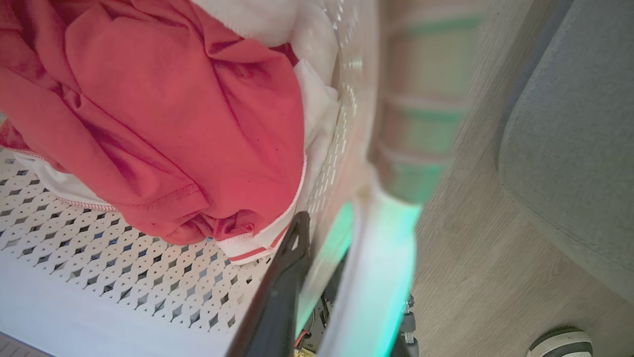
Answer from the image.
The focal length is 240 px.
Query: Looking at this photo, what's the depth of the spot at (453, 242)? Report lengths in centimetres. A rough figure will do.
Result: 44 centimetres
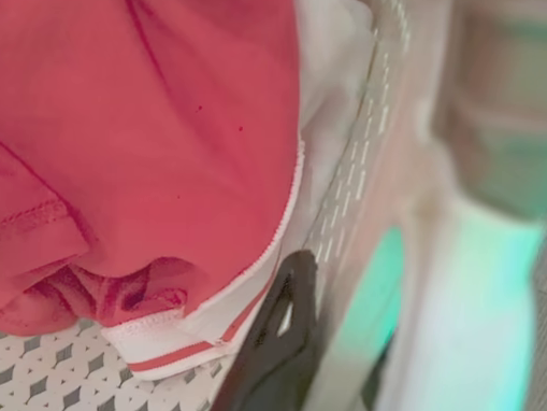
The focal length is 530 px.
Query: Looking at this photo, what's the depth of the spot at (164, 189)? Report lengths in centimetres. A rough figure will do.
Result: 17 centimetres
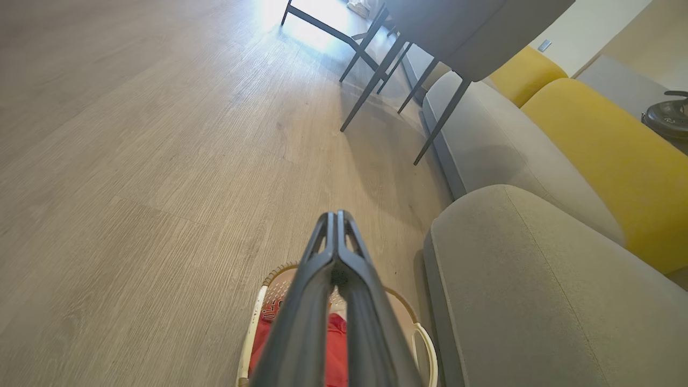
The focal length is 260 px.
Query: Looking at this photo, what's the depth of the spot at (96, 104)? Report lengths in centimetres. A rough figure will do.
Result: 63 centimetres
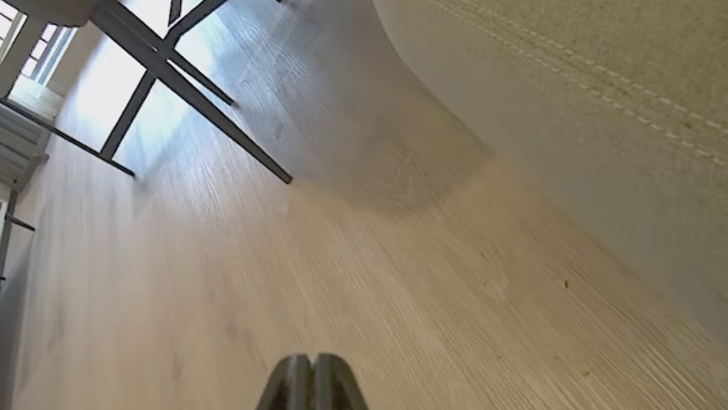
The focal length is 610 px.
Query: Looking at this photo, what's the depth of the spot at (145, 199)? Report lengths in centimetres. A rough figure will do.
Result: 171 centimetres
